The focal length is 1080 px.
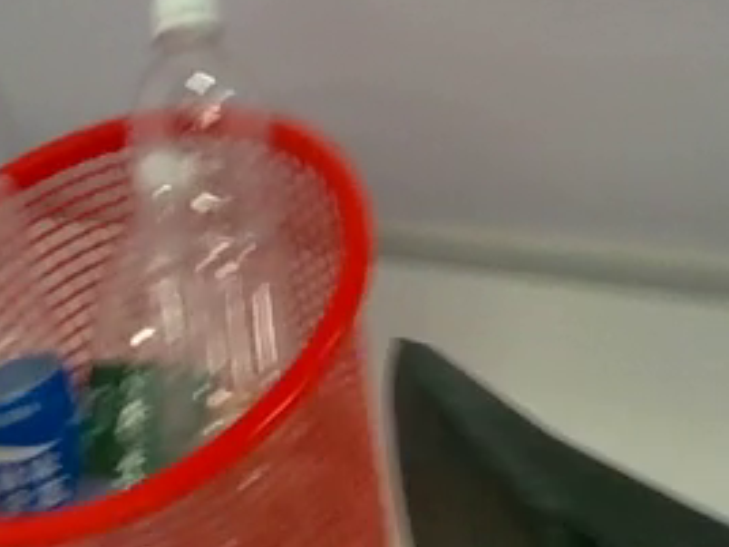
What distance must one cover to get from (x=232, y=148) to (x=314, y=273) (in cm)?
6.6

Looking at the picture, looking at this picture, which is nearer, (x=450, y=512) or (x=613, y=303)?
(x=450, y=512)

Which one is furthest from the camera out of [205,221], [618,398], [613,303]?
[613,303]

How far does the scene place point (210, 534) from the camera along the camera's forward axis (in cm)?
40.1

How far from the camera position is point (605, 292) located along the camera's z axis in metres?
0.673

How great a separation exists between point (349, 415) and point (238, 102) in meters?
0.148

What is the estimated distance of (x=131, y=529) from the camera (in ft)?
1.236

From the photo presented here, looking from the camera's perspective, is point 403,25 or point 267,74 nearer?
point 403,25

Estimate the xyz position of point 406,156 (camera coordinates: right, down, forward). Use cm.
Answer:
(2.6, -7.7, 71.7)

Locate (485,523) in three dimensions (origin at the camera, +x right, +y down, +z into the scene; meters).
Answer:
(0.011, 0.024, 0.105)

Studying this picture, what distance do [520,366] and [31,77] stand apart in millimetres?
448

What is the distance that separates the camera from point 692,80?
590mm

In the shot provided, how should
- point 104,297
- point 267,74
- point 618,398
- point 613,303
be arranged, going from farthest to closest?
point 267,74 > point 613,303 > point 618,398 > point 104,297

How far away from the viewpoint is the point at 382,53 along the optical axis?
2.178ft

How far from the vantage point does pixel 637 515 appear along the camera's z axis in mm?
93

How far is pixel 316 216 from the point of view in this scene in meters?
0.471

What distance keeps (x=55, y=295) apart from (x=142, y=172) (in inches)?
4.46

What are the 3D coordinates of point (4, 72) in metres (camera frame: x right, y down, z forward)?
(-0.292, -0.164, 0.839)

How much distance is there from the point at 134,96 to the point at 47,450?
375 millimetres

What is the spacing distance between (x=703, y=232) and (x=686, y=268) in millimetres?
24

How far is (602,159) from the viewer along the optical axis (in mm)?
652

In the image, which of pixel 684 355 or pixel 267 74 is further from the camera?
pixel 267 74

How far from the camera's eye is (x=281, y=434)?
1.293ft
